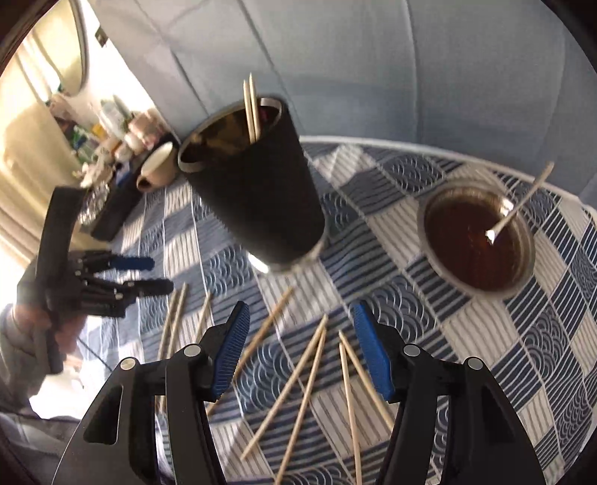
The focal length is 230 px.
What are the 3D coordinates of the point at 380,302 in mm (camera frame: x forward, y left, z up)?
(215, -82, -60)

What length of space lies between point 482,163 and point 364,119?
19.7cm

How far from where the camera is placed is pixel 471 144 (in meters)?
0.243

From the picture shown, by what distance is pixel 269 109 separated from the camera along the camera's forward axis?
0.596ft

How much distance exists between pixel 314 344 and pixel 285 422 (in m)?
0.089

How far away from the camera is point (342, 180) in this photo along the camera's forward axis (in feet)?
1.034

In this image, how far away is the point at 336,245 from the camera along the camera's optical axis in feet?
0.867

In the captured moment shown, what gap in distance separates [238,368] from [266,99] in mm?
269

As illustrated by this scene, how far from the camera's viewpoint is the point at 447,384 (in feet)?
0.188

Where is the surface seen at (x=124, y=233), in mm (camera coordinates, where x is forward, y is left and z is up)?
(436, 415, 24)

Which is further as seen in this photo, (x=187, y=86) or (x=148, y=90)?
(x=148, y=90)

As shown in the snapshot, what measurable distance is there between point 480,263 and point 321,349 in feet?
0.613

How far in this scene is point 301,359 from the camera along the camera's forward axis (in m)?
0.205

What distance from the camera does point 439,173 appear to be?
10.69 inches

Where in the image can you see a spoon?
(521, 201)

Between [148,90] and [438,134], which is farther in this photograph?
[148,90]

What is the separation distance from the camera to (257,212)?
0.605 feet

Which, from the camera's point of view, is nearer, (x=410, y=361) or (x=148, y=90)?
(x=410, y=361)
